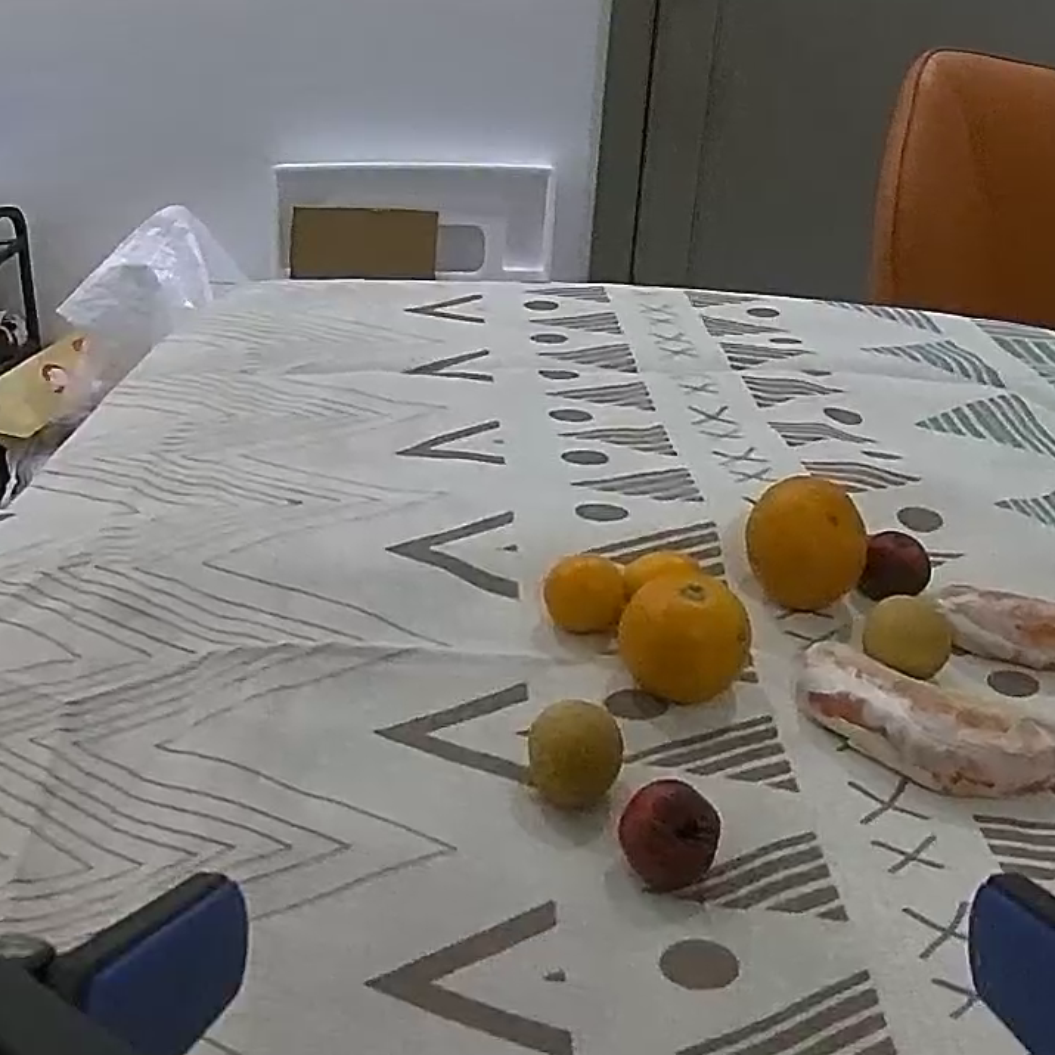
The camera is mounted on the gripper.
The breadth of the small dark red fruit at pixel (669, 832) is about 25 millimeters.
A gripper closing on the yellow-green fruit at pixel (570, 745) needs an opening of about 24 millimeters.
Along the camera's viewing axis, the small dark red fruit at pixel (669, 832) is 254 millimeters out.
